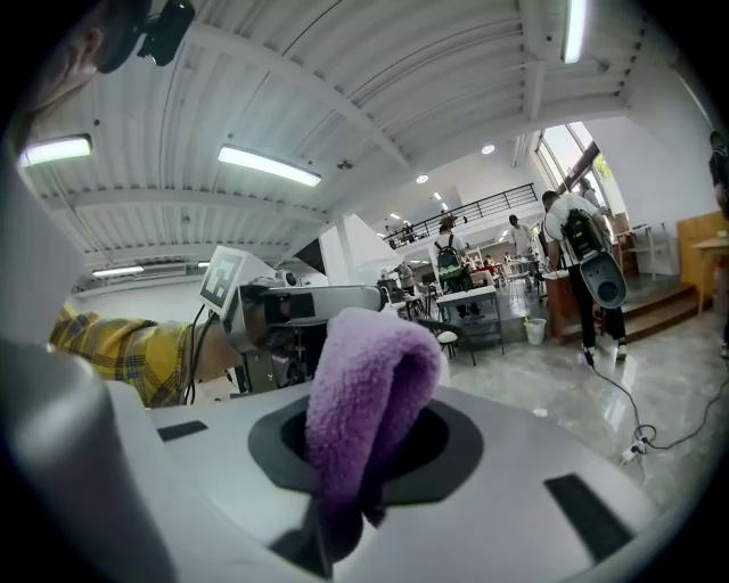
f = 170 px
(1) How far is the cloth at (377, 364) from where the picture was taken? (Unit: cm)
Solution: 7.2 cm, roughly.
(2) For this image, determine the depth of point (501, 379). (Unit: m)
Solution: Close to 1.256 m.
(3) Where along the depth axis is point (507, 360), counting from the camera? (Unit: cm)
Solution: The depth is 149.6 cm.
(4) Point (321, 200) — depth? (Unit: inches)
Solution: I'd estimate 115.7 in.
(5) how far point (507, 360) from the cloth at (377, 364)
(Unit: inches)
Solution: My estimate is 86.5 in.
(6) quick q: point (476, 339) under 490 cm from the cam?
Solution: Yes.
